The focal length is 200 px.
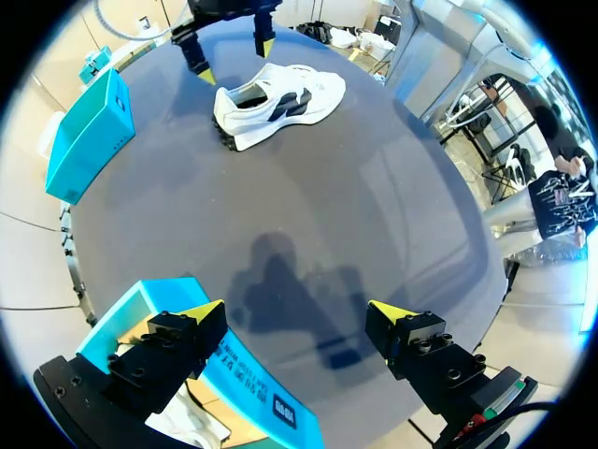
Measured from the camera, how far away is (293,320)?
11.71 inches

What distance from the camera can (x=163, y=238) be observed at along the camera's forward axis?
30.4 cm

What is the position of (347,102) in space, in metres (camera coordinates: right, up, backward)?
(0.117, 0.298, -0.387)

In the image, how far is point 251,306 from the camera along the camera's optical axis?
29.7cm

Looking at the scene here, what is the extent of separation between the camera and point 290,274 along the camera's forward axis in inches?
12.24

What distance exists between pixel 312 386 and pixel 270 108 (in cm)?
49.2

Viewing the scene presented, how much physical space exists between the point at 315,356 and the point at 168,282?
260mm

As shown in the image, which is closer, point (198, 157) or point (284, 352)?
point (284, 352)

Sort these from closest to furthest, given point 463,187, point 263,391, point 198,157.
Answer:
point 263,391
point 198,157
point 463,187

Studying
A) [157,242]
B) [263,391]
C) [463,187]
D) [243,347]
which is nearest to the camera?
[263,391]

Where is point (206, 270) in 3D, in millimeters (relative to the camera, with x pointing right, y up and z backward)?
(-153, -70, -301)

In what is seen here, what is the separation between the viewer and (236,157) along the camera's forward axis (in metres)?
0.34

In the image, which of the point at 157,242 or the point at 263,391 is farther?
the point at 157,242

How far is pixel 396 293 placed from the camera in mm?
317

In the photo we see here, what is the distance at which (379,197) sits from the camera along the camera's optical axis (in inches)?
13.66

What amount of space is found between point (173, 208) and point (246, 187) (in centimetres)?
14.7

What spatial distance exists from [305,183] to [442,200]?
0.32m

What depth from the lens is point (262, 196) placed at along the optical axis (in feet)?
1.08

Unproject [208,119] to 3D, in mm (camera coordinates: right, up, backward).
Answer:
(-195, 241, -355)

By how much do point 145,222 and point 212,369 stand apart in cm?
30.2

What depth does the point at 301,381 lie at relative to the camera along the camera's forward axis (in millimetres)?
276

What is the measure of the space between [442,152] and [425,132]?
68 mm

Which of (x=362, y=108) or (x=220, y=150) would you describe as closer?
(x=220, y=150)
